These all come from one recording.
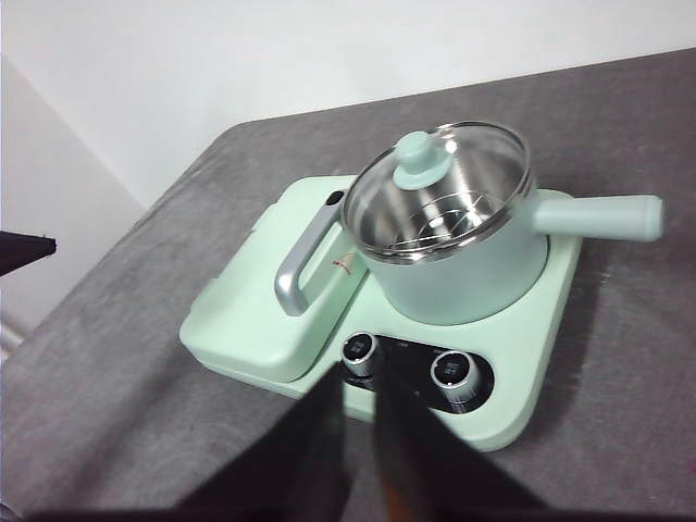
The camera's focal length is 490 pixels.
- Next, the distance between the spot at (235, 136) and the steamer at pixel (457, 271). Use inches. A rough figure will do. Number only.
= 32
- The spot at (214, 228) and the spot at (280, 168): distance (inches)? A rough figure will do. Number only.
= 6
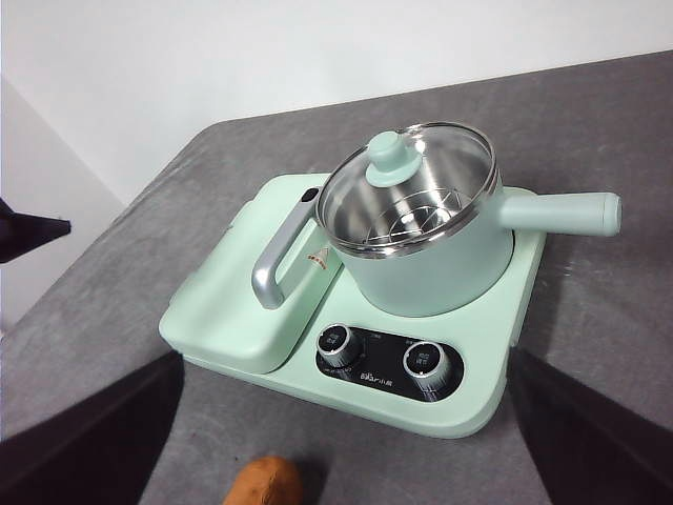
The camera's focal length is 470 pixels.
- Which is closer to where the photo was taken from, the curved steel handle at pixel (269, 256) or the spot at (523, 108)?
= curved steel handle at pixel (269, 256)
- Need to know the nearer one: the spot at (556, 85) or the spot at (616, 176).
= spot at (616, 176)
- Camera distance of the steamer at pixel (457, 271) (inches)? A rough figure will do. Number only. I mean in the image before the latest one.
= 14
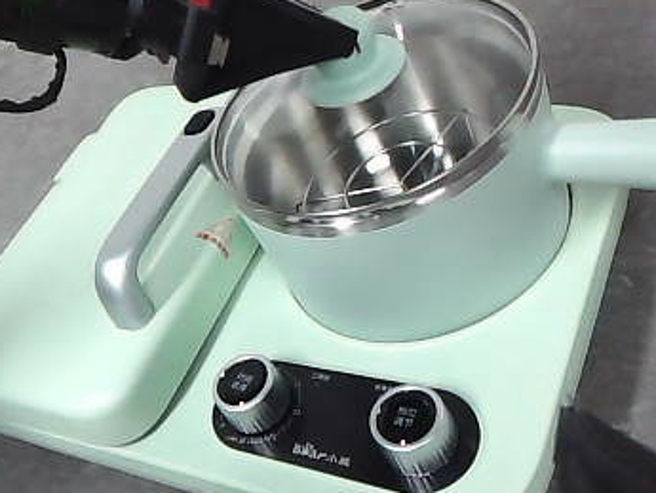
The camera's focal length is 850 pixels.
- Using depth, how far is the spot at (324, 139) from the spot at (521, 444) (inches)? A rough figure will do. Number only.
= 6
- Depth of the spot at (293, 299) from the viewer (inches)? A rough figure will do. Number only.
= 18
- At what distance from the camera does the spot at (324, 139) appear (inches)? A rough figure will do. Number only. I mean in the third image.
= 16
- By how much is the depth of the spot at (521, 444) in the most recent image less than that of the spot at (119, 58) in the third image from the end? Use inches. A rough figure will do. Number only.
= 29
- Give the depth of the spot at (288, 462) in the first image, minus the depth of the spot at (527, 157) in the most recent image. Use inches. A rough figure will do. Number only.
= -12
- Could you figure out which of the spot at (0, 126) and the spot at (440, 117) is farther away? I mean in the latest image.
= spot at (0, 126)
